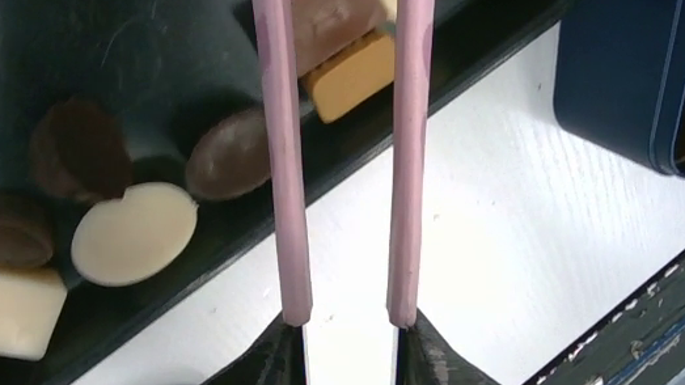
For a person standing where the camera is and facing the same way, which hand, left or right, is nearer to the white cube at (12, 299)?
Left.
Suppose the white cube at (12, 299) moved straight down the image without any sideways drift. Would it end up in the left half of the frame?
Yes.
